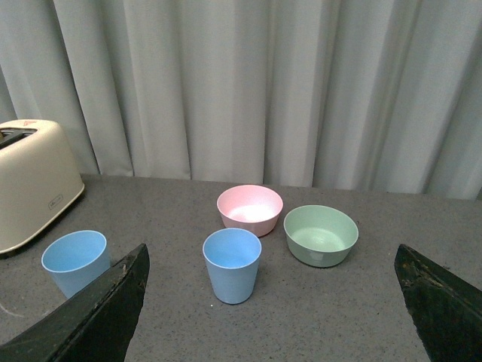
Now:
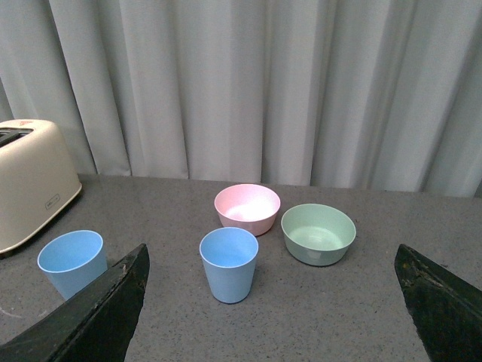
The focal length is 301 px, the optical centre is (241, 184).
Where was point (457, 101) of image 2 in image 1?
[460, 103]
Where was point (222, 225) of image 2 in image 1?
[225, 225]
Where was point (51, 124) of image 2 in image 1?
[54, 124]
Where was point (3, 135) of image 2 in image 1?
[7, 135]
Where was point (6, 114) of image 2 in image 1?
[9, 114]
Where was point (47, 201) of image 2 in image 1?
[50, 201]
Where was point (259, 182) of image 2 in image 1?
[261, 183]
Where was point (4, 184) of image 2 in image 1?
[7, 184]
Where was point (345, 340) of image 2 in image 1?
[347, 341]
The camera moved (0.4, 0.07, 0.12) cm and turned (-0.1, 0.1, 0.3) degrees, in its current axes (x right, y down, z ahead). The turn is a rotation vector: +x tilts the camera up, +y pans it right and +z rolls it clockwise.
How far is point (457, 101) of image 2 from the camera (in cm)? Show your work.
Match in image 1: (460, 103)
Lens distortion: small
Without the rotation = (460, 103) rotated by (0.1, -0.1, -0.3) degrees = (459, 101)
Disparity in x = 459 − 457 = 2 px, too small to triangulate
Depth ≈ 59.9 cm
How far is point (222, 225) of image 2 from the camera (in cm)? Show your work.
Match in image 1: (225, 225)
Lens distortion: small
Without the rotation = (225, 225) rotated by (0.1, -0.1, -0.3) degrees = (225, 225)
Disparity in x = 225 − 222 = 3 px, too small to triangulate
Depth ≈ 55.8 cm
